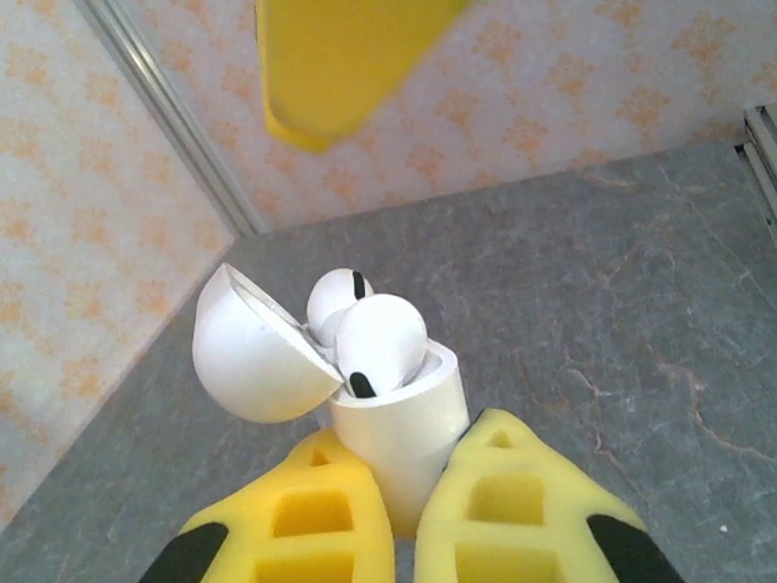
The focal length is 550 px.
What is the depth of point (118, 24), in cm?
72.8
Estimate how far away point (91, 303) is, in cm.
66.7
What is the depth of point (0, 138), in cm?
60.3
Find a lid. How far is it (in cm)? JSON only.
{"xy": [263, 369], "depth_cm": 7.1}
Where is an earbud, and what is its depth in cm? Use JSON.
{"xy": [379, 333], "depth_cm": 8.4}
